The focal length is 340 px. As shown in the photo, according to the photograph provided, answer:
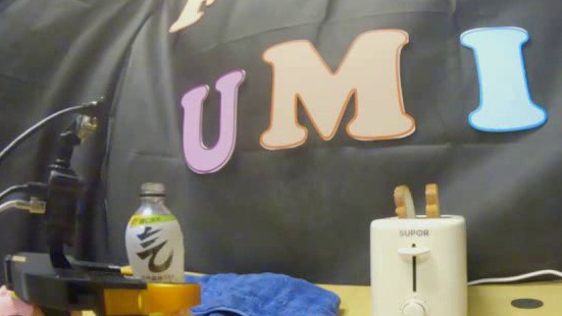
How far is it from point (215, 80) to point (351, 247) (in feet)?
2.448

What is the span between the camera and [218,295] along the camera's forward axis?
0.505 metres

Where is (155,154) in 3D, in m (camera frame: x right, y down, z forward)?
(-0.470, -0.033, 1.151)

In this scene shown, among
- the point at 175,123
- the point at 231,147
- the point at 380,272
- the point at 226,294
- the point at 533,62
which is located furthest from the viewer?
the point at 175,123

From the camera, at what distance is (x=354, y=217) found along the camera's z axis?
0.775 metres

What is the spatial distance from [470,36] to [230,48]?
2.454 ft

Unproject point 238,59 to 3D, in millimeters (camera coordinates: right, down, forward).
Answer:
(-162, -358, 1029)

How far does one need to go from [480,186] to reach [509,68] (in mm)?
357

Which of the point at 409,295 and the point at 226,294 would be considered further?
the point at 226,294

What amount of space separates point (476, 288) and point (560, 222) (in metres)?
0.273

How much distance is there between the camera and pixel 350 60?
0.835 metres

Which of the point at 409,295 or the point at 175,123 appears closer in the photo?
the point at 409,295

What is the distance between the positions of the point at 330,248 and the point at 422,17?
0.751 metres

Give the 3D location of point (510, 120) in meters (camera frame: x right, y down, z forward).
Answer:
(0.520, -0.122, 0.623)

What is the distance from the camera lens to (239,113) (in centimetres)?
98.4

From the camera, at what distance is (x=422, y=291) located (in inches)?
14.48

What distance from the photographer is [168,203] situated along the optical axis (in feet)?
3.615

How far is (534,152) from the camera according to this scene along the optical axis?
57.9 centimetres

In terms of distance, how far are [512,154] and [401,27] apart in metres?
0.493

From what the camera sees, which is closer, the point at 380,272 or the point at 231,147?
the point at 380,272

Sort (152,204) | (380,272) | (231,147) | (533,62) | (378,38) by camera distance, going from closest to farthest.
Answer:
(152,204) < (380,272) < (533,62) < (378,38) < (231,147)

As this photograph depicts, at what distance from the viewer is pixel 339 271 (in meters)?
0.778

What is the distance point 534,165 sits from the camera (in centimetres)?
56.9
